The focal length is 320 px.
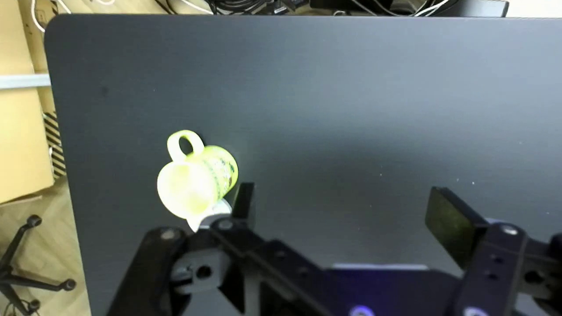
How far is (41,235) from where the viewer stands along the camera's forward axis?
1862 mm

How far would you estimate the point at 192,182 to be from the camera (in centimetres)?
44.0

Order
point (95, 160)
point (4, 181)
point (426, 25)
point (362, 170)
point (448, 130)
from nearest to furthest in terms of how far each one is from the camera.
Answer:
point (426, 25) < point (448, 130) < point (362, 170) < point (95, 160) < point (4, 181)

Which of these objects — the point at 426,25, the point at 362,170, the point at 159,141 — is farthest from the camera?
the point at 159,141

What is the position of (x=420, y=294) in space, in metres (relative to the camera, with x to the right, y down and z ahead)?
(0.037, 0.036, 0.086)

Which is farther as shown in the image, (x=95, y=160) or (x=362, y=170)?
(x=95, y=160)

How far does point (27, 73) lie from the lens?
4.096 feet

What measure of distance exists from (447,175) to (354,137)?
5.38 inches

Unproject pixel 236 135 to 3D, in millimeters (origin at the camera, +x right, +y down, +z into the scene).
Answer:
(-73, -38, 505)

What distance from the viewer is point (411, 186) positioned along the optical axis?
0.46 meters

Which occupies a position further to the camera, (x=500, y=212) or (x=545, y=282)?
(x=500, y=212)

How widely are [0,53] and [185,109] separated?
3.681ft

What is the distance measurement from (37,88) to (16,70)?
0.10m

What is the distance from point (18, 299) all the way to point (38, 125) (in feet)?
4.10

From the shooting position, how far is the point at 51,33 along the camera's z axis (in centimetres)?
53.5

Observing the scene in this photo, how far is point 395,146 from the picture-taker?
1.482 ft

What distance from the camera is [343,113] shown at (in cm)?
45.6

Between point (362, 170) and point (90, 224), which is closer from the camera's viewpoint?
point (362, 170)

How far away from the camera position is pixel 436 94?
0.42 meters

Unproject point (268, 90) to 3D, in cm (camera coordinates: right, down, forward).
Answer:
(-2.1, -10.2, 47.3)

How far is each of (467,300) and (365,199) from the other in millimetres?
421

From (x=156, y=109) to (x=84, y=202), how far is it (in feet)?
0.86

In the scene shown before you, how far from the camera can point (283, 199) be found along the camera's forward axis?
0.52 metres
